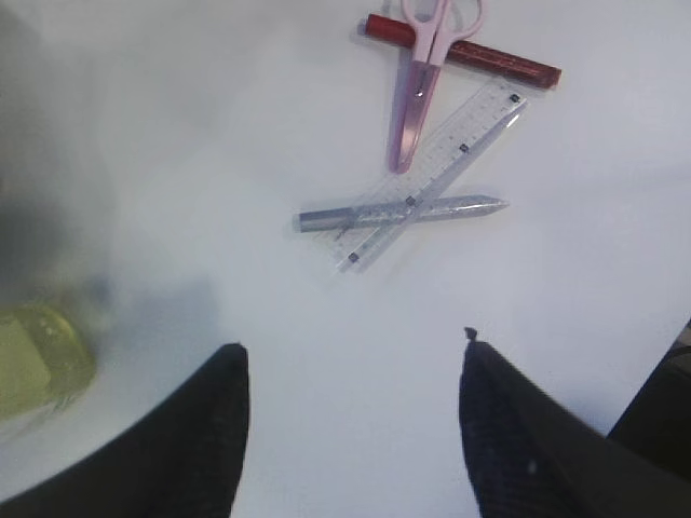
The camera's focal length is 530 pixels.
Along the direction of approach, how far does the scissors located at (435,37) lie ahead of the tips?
25.6 cm.
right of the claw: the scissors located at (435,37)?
Yes.
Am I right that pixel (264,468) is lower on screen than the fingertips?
Yes.
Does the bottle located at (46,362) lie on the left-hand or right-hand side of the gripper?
Left.
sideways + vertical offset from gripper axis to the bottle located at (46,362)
Left by 15.0 cm and down by 7.7 cm.
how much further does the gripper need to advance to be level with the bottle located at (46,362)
12.2 cm.
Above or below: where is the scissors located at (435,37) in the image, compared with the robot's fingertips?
Above.
